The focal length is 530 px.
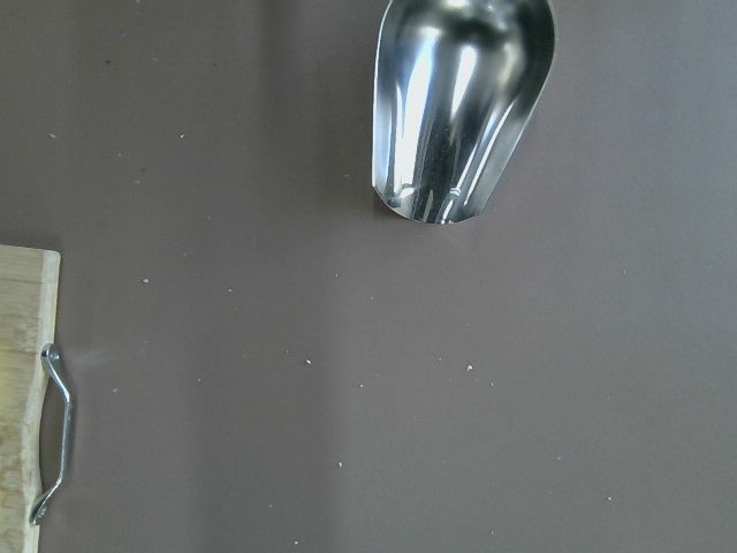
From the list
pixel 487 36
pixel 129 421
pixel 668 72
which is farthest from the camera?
pixel 129 421

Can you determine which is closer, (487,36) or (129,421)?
(487,36)

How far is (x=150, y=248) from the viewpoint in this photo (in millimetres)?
341

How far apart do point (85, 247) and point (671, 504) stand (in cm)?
40.5

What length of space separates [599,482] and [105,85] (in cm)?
40.0

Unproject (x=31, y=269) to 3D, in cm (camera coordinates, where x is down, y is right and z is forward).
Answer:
(-0.4, -21.1, 33.1)

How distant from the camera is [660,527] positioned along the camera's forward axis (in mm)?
331

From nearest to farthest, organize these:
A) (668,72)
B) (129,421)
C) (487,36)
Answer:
(487,36)
(668,72)
(129,421)

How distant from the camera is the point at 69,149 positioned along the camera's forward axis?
1.122 feet

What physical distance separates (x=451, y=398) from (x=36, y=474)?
271 millimetres

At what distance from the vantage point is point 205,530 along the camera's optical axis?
1.131 ft

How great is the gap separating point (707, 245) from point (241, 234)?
28.8 centimetres

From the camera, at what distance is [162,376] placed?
0.34m

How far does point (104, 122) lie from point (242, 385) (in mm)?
190

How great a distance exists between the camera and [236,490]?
343 mm

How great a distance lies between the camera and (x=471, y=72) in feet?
0.99

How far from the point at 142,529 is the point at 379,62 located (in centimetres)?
32.7

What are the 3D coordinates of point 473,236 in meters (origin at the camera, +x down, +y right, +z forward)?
(-0.024, 0.065, 0.331)

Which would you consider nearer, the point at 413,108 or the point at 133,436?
the point at 413,108

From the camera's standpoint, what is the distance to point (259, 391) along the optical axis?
34.1cm

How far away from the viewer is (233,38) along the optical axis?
0.34 metres

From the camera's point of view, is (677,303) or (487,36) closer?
(487,36)

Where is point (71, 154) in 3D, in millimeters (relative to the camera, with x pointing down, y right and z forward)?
(-77, -192, 342)
